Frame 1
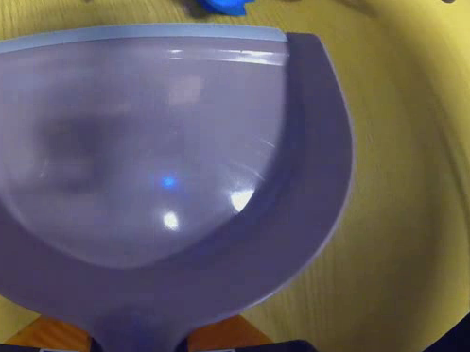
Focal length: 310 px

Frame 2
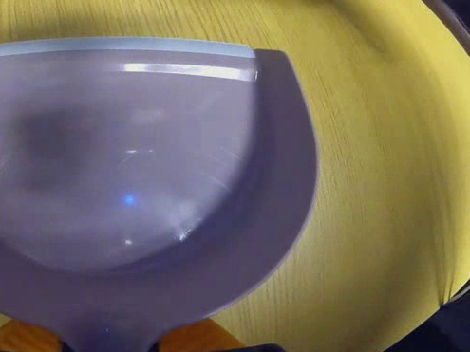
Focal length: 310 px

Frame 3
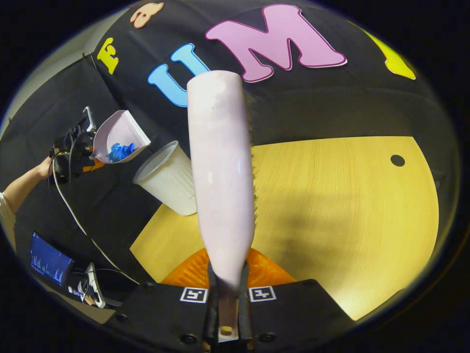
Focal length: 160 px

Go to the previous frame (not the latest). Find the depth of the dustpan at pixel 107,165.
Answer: Approx. 13.1cm.
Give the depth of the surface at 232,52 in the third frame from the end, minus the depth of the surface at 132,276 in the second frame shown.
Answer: 2.1cm.
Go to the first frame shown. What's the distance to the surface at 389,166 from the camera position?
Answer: Approx. 21.0cm.
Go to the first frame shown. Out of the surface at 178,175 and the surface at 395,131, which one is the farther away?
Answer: The surface at 395,131.
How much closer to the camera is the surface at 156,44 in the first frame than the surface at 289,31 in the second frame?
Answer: 9.5cm.
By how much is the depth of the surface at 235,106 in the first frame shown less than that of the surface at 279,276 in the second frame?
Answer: 5.0cm.
